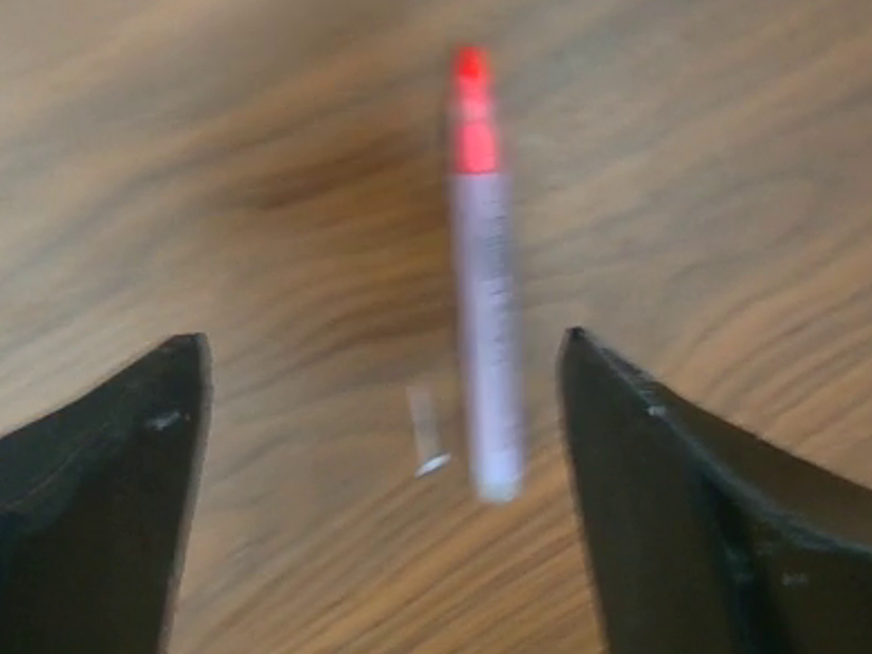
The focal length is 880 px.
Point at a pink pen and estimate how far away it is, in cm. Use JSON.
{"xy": [482, 184], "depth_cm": 18.6}
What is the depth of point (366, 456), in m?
0.213
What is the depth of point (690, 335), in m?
0.210
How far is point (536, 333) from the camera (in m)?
0.207
